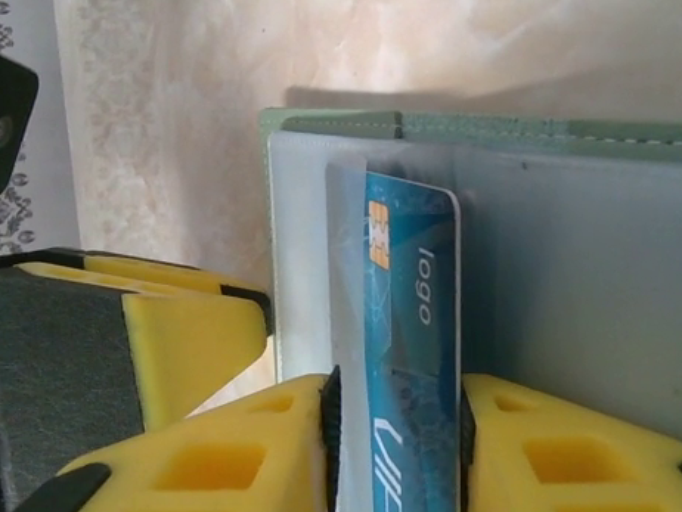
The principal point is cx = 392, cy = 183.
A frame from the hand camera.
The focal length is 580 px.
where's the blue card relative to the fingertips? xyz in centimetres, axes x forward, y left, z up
(0.0, -0.2, 2.6)
